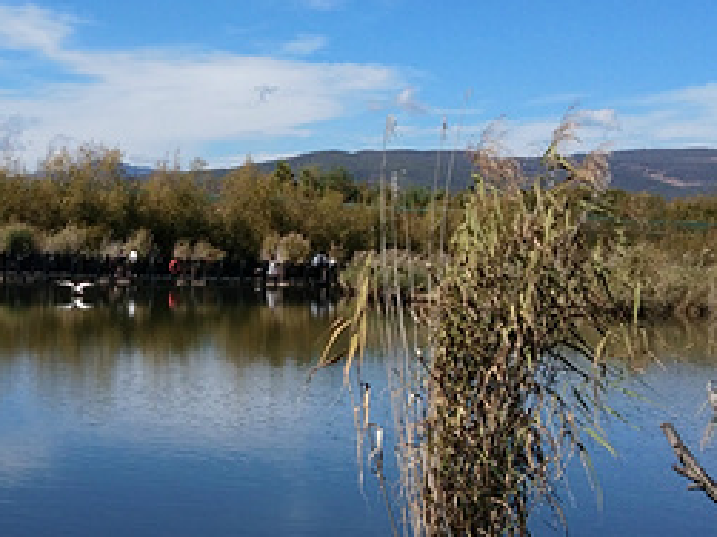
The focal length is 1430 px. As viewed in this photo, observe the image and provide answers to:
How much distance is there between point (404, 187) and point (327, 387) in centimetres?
894

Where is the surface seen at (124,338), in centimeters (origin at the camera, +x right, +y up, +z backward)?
(-337, -102, -2042)

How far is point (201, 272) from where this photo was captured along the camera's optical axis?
44110 millimetres

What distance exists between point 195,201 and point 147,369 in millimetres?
31796

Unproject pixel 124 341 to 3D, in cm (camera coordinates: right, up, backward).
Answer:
(-329, -104, -1993)

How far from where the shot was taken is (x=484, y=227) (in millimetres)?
6461

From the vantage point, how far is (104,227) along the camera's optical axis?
140ft

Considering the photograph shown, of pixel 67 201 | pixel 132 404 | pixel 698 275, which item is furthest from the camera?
pixel 67 201

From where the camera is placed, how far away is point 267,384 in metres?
15.6

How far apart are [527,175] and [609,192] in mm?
431

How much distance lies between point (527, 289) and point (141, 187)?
139 feet

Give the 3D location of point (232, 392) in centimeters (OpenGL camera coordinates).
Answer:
(-130, -128, -1474)

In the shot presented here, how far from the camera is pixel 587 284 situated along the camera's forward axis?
21.5 feet

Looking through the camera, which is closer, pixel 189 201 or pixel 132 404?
pixel 132 404

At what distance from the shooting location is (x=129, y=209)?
148 feet

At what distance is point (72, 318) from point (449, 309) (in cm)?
1854

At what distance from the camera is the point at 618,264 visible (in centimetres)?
723

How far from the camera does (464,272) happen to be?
6.39 meters

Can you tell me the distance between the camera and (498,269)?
6.40m

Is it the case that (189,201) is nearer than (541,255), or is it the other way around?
(541,255)

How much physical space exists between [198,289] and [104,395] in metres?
24.5

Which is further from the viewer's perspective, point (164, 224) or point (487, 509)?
point (164, 224)

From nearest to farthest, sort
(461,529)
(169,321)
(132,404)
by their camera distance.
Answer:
(461,529)
(132,404)
(169,321)
